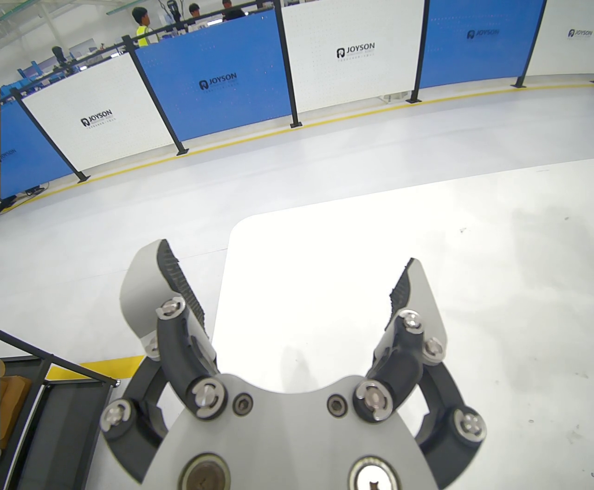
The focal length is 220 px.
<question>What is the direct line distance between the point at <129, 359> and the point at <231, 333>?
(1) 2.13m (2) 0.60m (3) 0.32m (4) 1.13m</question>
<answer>4</answer>
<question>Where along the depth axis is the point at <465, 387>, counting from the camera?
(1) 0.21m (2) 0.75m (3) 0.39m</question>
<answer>1</answer>
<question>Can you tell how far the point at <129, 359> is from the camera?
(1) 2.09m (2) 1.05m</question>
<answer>2</answer>
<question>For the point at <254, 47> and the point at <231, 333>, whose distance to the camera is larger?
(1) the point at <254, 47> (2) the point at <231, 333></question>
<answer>1</answer>
